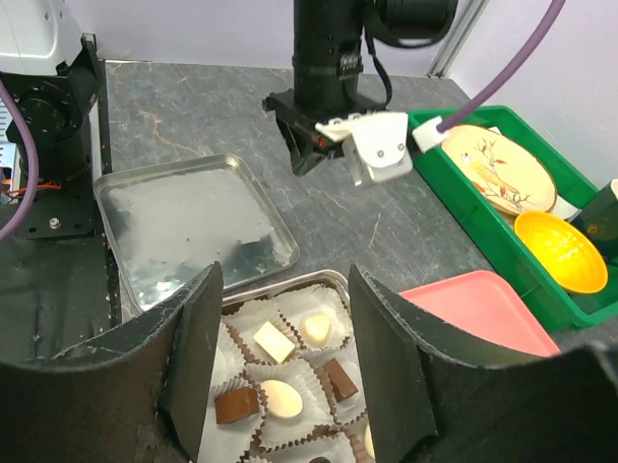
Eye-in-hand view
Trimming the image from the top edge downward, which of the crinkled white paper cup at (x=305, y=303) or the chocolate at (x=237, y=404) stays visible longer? the chocolate
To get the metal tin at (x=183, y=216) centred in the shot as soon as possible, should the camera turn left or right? left
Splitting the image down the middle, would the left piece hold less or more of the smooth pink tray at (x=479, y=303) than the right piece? less
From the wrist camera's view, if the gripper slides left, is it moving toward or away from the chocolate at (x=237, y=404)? toward
